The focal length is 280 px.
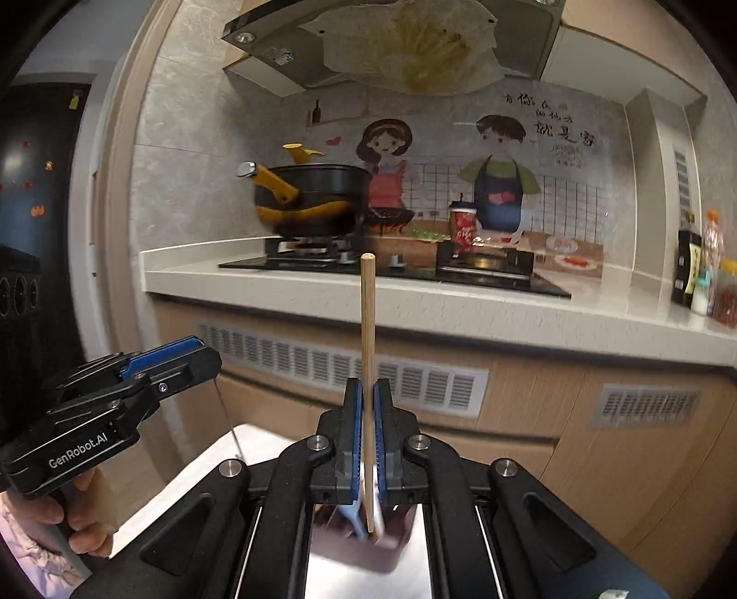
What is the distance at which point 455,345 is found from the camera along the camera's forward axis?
373 mm

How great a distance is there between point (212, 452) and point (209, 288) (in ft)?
1.047

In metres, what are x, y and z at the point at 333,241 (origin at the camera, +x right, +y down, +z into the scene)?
(-0.083, -0.180, 0.695)

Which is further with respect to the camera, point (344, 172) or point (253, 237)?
point (253, 237)

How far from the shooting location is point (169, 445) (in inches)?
25.95

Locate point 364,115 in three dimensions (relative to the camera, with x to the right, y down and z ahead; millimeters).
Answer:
(-9, -708, 843)

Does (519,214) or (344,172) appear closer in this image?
(344,172)

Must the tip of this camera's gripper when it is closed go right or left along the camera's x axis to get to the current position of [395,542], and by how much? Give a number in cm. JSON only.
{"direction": "right", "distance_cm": 3.1}

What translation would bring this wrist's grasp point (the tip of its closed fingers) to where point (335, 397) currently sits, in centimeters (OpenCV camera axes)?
(-5.5, 10.7, 33.5)

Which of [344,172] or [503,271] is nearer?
[503,271]

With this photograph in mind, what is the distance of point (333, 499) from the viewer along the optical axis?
0.221 feet

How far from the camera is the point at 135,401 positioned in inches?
3.46

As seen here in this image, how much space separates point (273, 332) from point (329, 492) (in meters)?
0.436

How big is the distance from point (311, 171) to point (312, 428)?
0.527m

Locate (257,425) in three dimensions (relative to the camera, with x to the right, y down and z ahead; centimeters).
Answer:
(-24.4, 25.1, 56.5)

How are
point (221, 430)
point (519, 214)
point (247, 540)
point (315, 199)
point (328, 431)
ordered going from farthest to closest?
point (519, 214) → point (221, 430) → point (315, 199) → point (328, 431) → point (247, 540)

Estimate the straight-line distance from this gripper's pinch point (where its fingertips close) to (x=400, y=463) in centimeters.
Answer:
5.6

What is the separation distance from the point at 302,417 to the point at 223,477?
0.481 m

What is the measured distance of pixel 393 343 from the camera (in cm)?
40.4

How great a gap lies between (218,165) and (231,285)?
0.571 m

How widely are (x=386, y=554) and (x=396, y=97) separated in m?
1.170

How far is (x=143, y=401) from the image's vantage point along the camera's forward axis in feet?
0.308

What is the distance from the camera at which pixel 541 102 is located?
616 millimetres

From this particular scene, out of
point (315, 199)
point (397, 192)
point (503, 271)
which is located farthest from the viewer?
point (397, 192)

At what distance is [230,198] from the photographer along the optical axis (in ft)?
2.708

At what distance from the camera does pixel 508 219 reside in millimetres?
784

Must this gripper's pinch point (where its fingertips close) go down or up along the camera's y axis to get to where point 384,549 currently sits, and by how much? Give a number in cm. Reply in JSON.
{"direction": "down", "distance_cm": 21.9}
